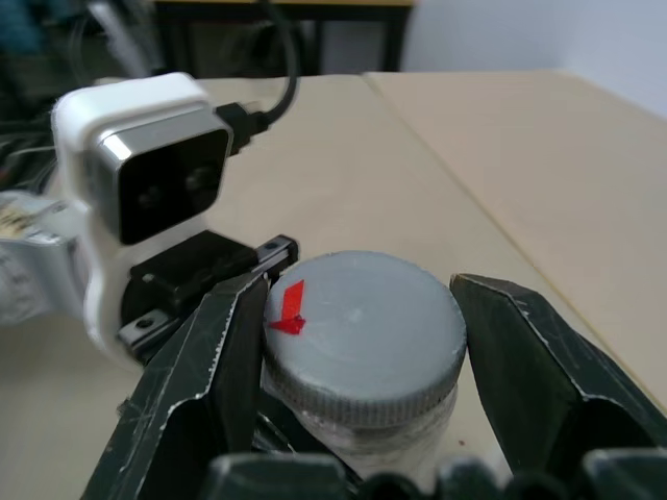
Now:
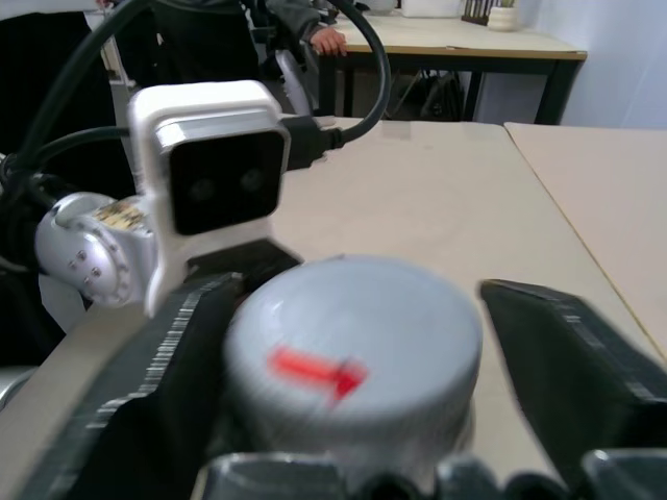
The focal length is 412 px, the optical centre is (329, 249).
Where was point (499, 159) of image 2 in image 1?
[368, 110]
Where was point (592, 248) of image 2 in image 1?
[466, 183]
